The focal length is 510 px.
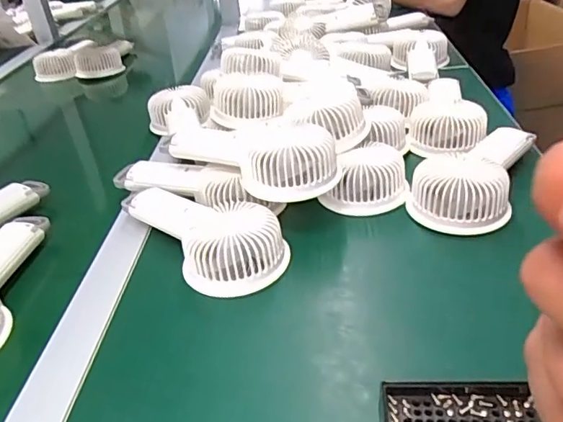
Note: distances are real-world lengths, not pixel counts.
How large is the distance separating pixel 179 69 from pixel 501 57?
1.587 m

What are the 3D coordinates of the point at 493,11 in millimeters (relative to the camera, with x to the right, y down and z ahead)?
(492, -463, 1184)

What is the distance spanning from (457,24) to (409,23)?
1.206 feet

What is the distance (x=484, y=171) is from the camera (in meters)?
0.445

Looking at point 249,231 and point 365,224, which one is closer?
point 249,231

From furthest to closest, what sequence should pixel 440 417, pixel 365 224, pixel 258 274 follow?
pixel 365 224 > pixel 258 274 > pixel 440 417

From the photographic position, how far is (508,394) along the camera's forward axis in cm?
28.8

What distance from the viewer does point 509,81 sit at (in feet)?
4.428

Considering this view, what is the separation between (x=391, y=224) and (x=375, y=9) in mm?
517

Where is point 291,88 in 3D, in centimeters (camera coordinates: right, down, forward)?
(1.1, -14.0, 58.0)

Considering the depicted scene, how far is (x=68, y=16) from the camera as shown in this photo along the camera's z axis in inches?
49.62

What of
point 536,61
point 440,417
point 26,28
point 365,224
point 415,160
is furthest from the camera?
point 536,61

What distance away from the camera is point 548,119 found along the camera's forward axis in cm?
174.7

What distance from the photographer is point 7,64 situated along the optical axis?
1.130 m

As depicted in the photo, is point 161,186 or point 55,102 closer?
point 161,186

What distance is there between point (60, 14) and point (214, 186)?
1.032 meters

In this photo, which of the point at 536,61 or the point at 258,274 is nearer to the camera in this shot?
the point at 258,274

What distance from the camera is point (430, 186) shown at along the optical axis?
448 millimetres

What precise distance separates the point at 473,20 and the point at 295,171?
3.160 feet

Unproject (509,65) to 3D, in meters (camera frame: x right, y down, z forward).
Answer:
(0.589, -0.377, 1.318)

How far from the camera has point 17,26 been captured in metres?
1.112

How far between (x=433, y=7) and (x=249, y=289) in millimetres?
876

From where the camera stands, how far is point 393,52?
2.556 ft
